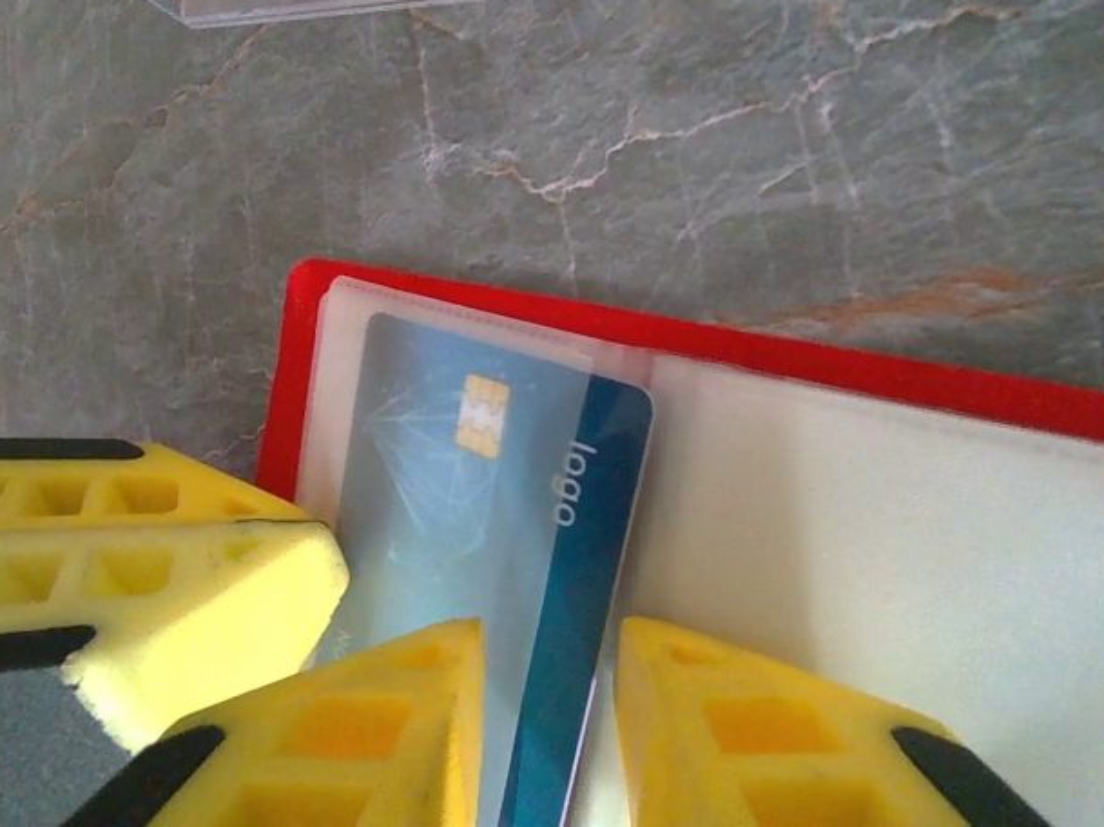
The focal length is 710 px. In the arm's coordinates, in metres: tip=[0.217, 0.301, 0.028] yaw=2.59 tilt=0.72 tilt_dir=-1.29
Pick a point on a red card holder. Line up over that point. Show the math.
Red card holder: at (784, 359)
Where the gripper would land: (581, 639)
Gap right in the picture ≈ 0.027 m
Gap up in the picture ≈ 0.038 m
Picture right, in the arm's axes = (cos(yaw), sin(yaw)) = (cos(2.59), sin(2.59)) = (-0.852, 0.524)
Picture up, in the arm's axes = (-sin(yaw), cos(yaw)) = (-0.524, -0.852)
Move = gap right * picture right + gap up * picture up = 0.027 * (-0.852, 0.524) + 0.038 * (-0.524, -0.852) = (-0.043, -0.018) m
Target = tip + move = (0.217, 0.301) + (-0.043, -0.018) = (0.174, 0.283) m
Length of the move = sqrt((-0.043)^2 + (-0.018)^2) = 0.047 m
Lined up to begin with (within 0.02 m)? 0.047 >= 0.02, so no
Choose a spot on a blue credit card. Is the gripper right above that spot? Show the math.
Blue credit card: at (493, 537)
Where the gripper would land: (581, 639)
Gap right in the picture ≈ -0.015 m
Gap up in the picture ≈ 0.012 m
Picture right, in the arm's axes = (cos(yaw), sin(yaw)) = (cos(2.59), sin(2.59)) = (-0.852, 0.524)
Picture up, in the arm's axes = (-sin(yaw), cos(yaw)) = (-0.524, -0.852)
Move = gap right * picture right + gap up * picture up = -0.015 * (-0.852, 0.524) + 0.012 * (-0.524, -0.852) = (0.006, -0.018) m
Target = tip + move = (0.217, 0.301) + (0.006, -0.018) = (0.223, 0.283) m
Length of the move = sqrt(0.006^2 + (-0.018)^2) = 0.019 m
Lined up (within 0.02 m)? 0.019 < 0.02, so yes
